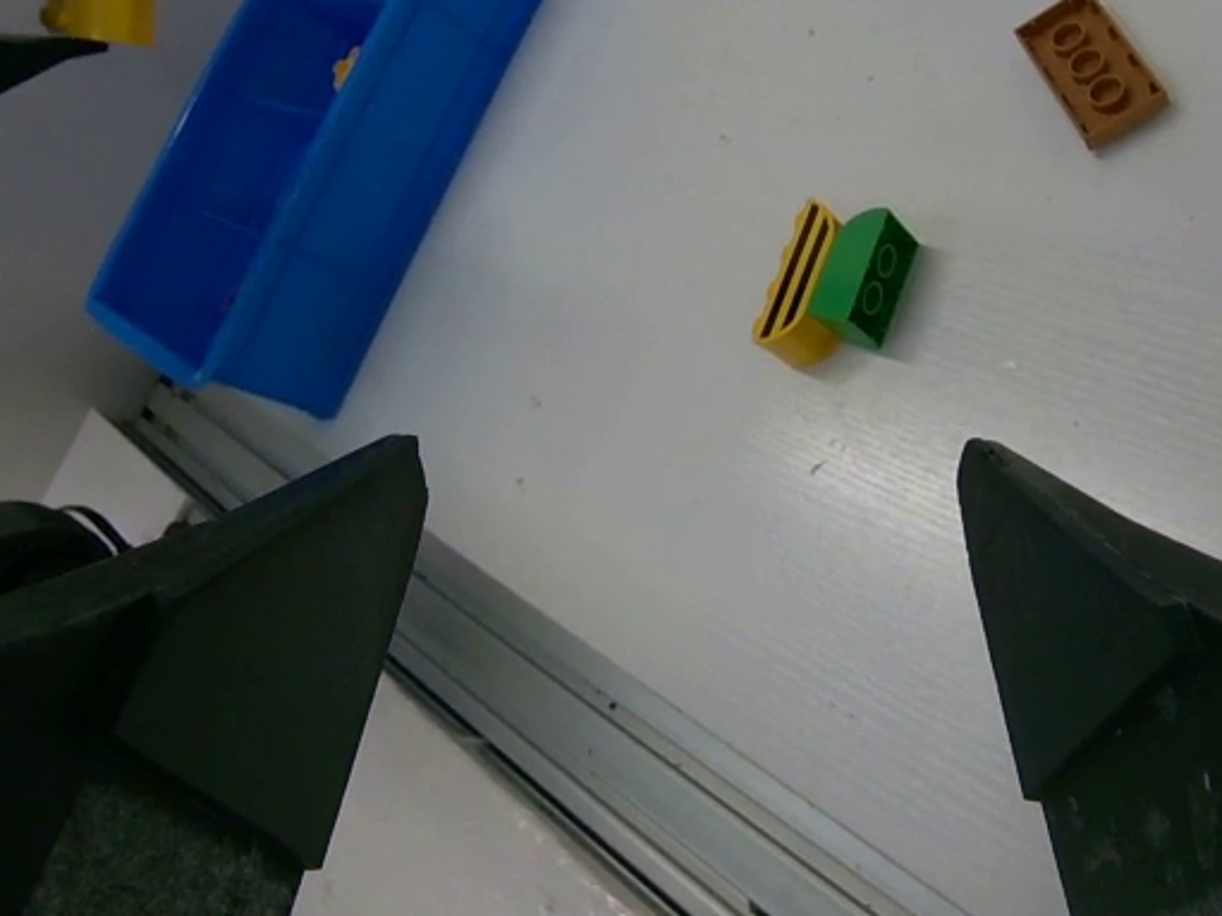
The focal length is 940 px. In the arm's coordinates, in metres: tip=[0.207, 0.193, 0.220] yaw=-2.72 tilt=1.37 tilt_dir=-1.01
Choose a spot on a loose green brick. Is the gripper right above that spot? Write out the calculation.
Loose green brick: pixel (864, 278)
Going straight down, the gripper lands at: (1058, 634)
Offset right in the picture ≈ -0.043 m
Offset up in the picture ≈ 0.129 m
Picture right, in the arm's axes = (cos(yaw), sin(yaw)) = (cos(-2.72), sin(-2.72)) = (-0.912, -0.409)
Picture up, in the arm's axes = (-sin(yaw), cos(yaw)) = (0.409, -0.912)
Move = offset right · picture right + offset up · picture up = -0.043 · (-0.912, -0.409) + 0.129 · (0.409, -0.912) = (0.092, -0.100) m
Target = tip + move = (0.207, 0.193) + (0.092, -0.100) = (0.299, 0.093) m
Length of the move = √(0.092² + (-0.100)²) = 0.136 m
Lined up (within 0.02 m)? 0.136 ≥ 0.02, so no
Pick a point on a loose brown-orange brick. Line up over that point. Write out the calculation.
Loose brown-orange brick: pixel (1091, 68)
Going straight down, the gripper lands at: (1058, 634)
Offset right in the picture ≈ 0.047 m
Offset up in the picture ≈ 0.203 m
Picture right, in the arm's axes = (cos(yaw), sin(yaw)) = (cos(-2.72), sin(-2.72)) = (-0.912, -0.409)
Picture up, in the arm's axes = (-sin(yaw), cos(yaw)) = (0.409, -0.912)
Move = offset right · picture right + offset up · picture up = 0.047 · (-0.912, -0.409) + 0.203 · (0.409, -0.912) = (0.040, -0.204) m
Target = tip + move = (0.207, 0.193) + (0.040, -0.204) = (0.247, -0.011) m
Length of the move = √(0.040² + (-0.204)²) = 0.208 m
Already lined up (within 0.02 m)? 0.208 ≥ 0.02, so no
